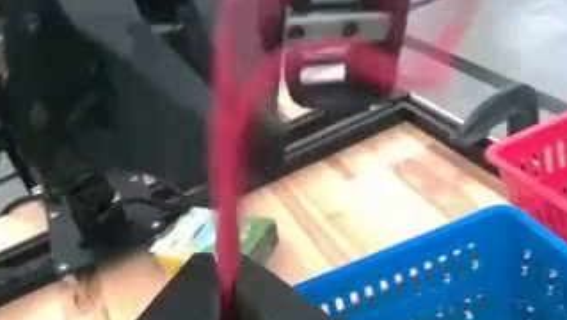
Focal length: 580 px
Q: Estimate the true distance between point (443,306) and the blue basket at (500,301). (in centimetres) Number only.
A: 2.6
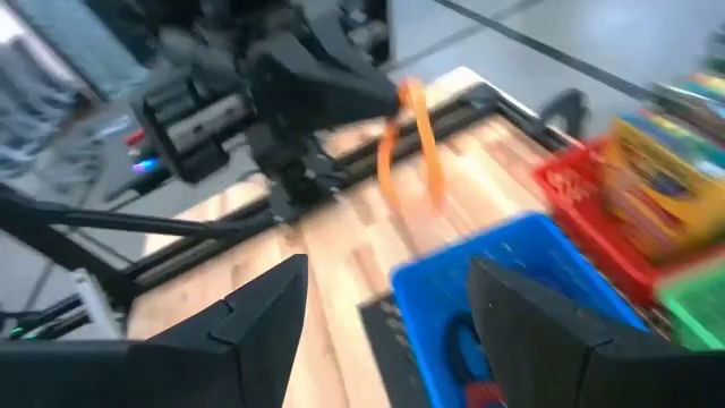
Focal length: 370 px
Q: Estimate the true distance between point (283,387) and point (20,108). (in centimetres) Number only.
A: 451.6
